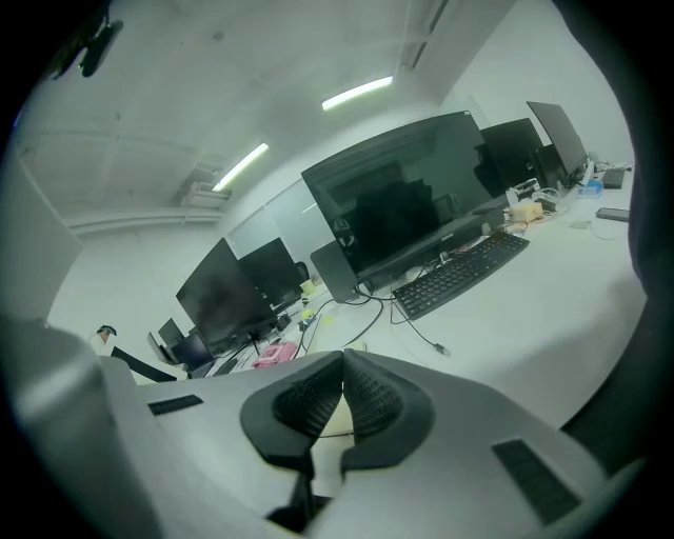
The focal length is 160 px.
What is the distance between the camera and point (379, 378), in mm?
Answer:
69 mm
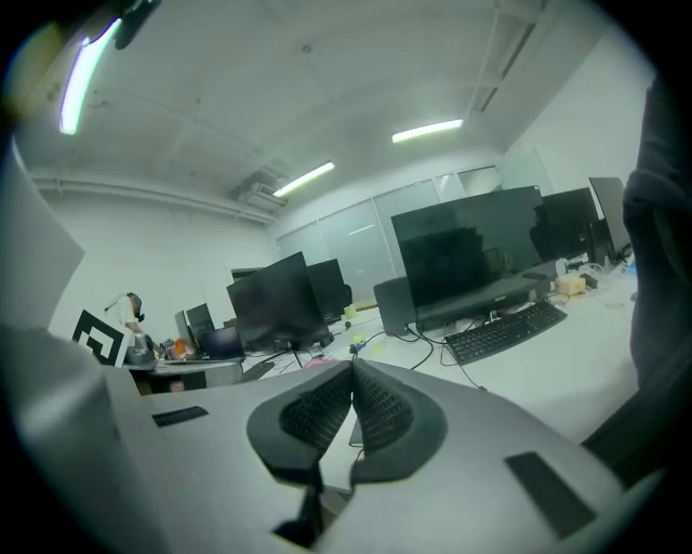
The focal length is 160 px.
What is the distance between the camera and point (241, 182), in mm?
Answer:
2981 mm
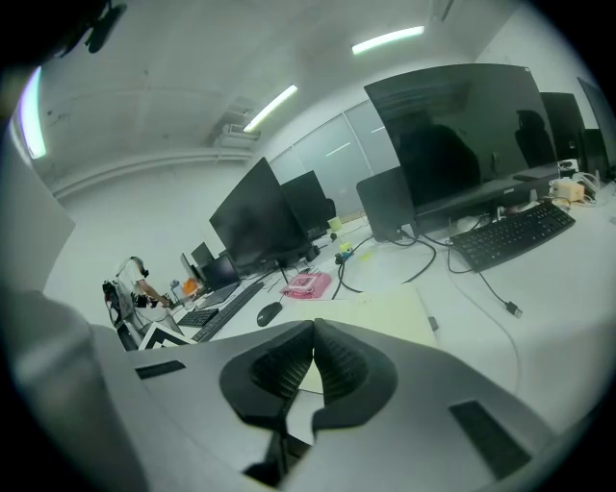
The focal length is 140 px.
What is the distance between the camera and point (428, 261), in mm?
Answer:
329 mm
